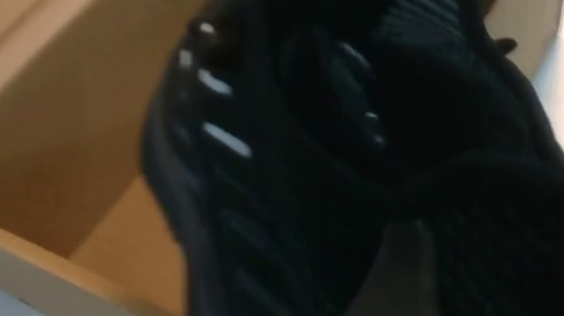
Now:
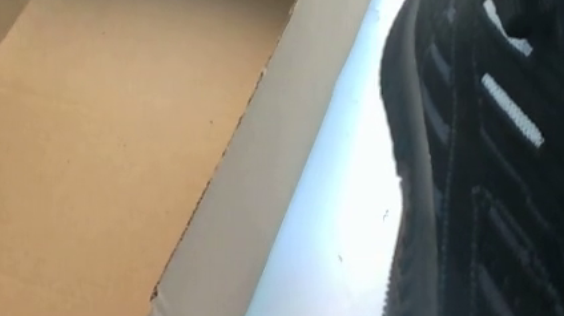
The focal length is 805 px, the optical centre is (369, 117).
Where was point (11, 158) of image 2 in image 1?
hidden
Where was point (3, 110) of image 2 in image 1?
hidden
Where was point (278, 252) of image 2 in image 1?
hidden
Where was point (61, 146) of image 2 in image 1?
hidden
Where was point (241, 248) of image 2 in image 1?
hidden
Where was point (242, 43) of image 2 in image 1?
hidden
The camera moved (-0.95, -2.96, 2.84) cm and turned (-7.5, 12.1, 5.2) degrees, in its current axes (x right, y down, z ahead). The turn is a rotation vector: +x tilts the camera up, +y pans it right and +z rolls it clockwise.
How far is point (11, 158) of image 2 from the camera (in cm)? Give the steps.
Same point in image 1: hidden, so can't triangulate
Depth by eye ≈ 44.9 cm
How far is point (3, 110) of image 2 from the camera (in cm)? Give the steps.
Same point in image 1: hidden, so can't triangulate
Depth by eye ≈ 46.4 cm
